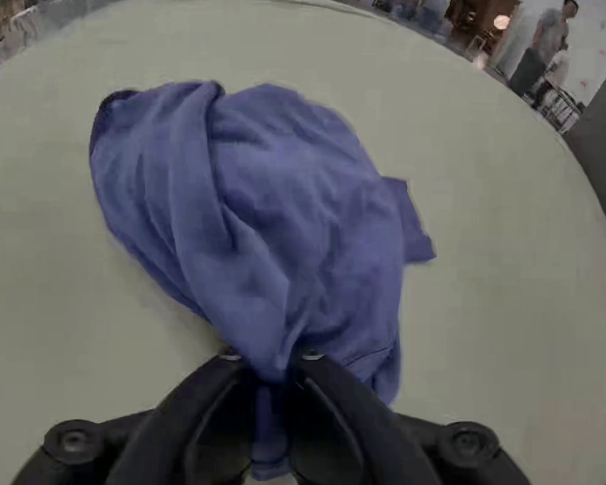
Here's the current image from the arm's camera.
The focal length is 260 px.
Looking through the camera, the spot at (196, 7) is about 42.0 cm away.
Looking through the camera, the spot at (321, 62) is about 34.4 cm away.
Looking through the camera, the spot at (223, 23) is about 37.3 cm away.
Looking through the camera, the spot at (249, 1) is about 50.0 cm away.
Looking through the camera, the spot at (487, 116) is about 44.5 cm away.
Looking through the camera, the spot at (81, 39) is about 28.3 cm away.
